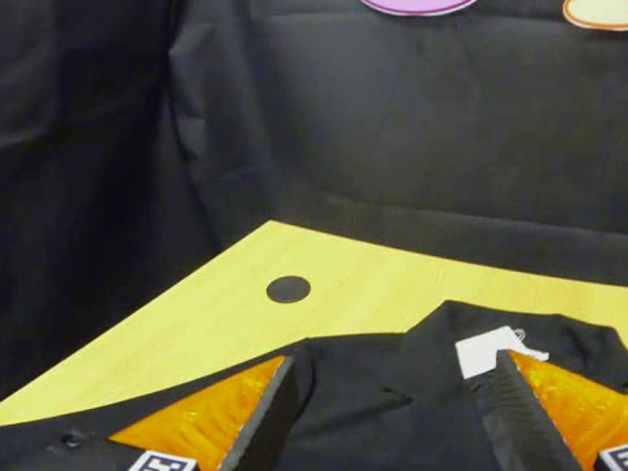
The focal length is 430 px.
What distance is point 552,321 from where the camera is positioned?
360 millimetres

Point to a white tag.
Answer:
(488, 350)

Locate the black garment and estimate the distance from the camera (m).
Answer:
(382, 470), 0.257 m

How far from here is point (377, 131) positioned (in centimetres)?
67.8

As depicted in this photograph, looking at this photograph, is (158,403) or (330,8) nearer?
(158,403)

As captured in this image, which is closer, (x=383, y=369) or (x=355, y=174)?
(x=383, y=369)

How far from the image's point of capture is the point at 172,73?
80.1 cm

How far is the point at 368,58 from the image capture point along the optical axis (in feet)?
2.046

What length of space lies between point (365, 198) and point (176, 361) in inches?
19.22

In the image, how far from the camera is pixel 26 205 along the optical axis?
23.80 inches

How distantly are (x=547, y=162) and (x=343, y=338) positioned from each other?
0.422 m

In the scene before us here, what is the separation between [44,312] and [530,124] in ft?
2.949

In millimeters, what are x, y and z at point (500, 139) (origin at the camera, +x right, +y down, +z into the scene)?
(273, -163, 575)

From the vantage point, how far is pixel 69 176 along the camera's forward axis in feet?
2.214

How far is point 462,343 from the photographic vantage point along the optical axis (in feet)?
1.190

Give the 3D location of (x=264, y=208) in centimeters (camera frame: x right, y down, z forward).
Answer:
(-10.5, -6.4, 90.8)

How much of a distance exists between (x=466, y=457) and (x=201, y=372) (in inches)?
9.40

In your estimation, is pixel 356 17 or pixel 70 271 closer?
pixel 356 17

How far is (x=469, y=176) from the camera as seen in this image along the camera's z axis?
0.633 metres
